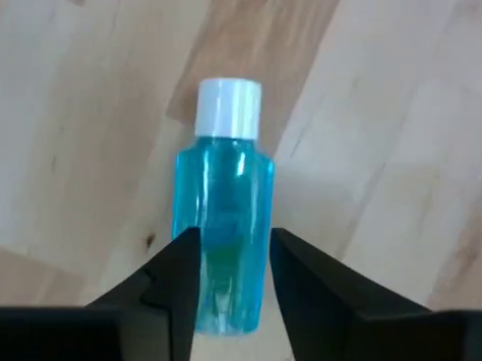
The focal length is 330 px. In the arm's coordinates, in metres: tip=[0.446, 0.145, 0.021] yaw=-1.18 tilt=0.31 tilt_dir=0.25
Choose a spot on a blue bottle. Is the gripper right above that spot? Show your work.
Blue bottle: pixel (225, 244)
Spot straight below the gripper: (235, 238)
Gap right in the image ≈ -0.004 m
Gap up in the image ≈ -0.002 m
Image right, in the arm's axes = (cos(yaw), sin(yaw)) = (cos(-1.18), sin(-1.18)) = (0.381, -0.925)
Image up, in the arm's axes = (-sin(yaw), cos(yaw)) = (0.925, 0.381)
Move = gap right × image right + gap up × image up = -0.004 × (0.381, -0.925) + (-0.002) × (0.925, 0.381) = (-0.003, 0.003) m
Goal = tip + move = (0.446, 0.145) + (-0.003, 0.003) = (0.443, 0.148) m
Length of the move = √((-0.003)² + 0.003²) = 0.004 m
Lined up (within 0.02 m)? 0.004 < 0.02, so yes
